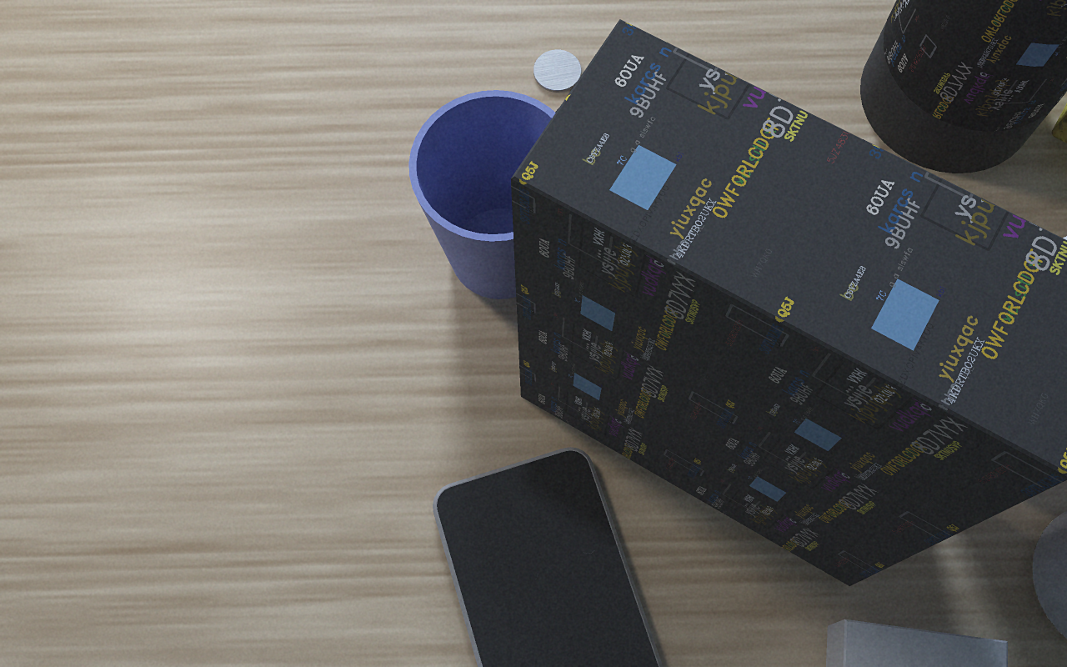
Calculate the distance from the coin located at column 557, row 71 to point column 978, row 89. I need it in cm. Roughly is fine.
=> 20cm.
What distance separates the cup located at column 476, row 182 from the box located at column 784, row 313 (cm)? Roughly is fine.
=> 24cm.
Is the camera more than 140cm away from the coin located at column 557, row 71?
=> Nope.
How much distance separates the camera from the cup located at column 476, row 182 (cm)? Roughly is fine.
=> 51cm.
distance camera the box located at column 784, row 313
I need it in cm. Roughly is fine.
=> 29cm.
